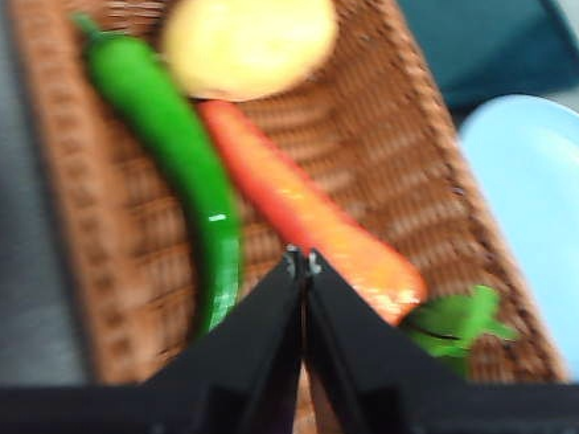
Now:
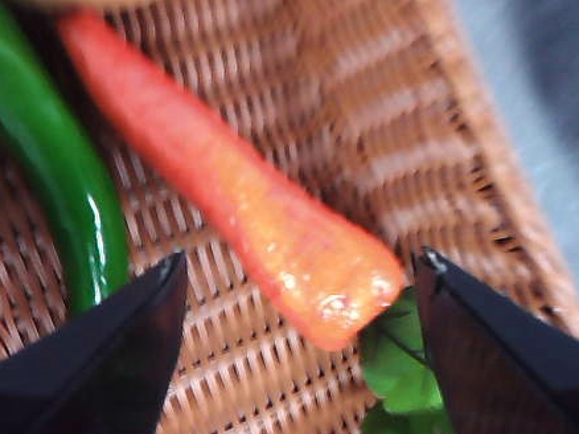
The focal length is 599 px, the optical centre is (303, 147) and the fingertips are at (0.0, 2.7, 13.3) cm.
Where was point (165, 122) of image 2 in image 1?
[274, 172]
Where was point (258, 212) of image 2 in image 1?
[334, 234]
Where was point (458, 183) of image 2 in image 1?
[457, 230]
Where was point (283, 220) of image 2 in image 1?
[350, 240]
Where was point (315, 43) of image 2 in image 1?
[350, 141]
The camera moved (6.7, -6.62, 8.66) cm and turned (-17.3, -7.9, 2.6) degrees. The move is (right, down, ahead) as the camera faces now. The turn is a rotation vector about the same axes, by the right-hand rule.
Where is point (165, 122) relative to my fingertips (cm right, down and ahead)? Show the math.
Same point in image 1: (274, 172)
Lens distortion: small
Without the rotation = (274, 172) rotated by (17.3, 7.9, -2.6) degrees = (355, -14)
Disparity in x = 355 − 165 = 190 px
Pixels from centre = 355 − 303 = 52 px
Depth = (focal length × move right − pixels from centre × move ahead) ÷ disparity = (599 × 6.7 − 52 × 8.66) ÷ 190 = (4013.3 − 450.32) ÷ 190 = 3562.98 ÷ 190 = 18.8 cm
Right of the camera = (x − centre x) × depth ÷ focal length = (165 − 303) × 18.8 ÷ 599 = -4.3 cm
Down from the camera = (y − centre y) × depth ÷ focal length = (122 − 147) × 18.8 ÷ 599 = -0.8 cm
Offset = (right, down, depth) − fingertips = (-4.3, -0.8, 18.8) − (0.0, 2.7, 13.3) = (-4.3, -3.5, 5.5) cm
Would the fingertips close on that exact spot? no
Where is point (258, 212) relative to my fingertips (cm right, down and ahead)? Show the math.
Same point in image 1: (334, 234)
Lens distortion: small
Without the rotation = (334, 234) rotated by (17.3, 7.9, -2.6) degrees = (419, 48)
Disparity in y = 48 − 212 = -164 px
Pixels from centre = 48 − 147 = -99 px
Depth = (focal length × move down − pixels from centre × move ahead) ÷ disparity = (599 × (-6.62) − (-99) × 8.66) ÷ (-164) = (-3965.38 − (-857.34)) ÷ (-164) = -3108.04 ÷ (-164) = 19.0 cm
Right of the camera = (x − centre x) × depth ÷ focal length = (258 − 303) × 19.0 ÷ 599 = -1.4 cm
Down from the camera = (y − centre y) × depth ÷ focal length = (212 − 147) × 19.0 ÷ 599 = 2.1 cm
Offset = (right, down, depth) − fingertips = (-1.4, 2.1, 19.0) − (0.0, 2.7, 13.3) = (-1.4, -0.6, 5.7) cm
Would the fingertips close on that exact spot? no
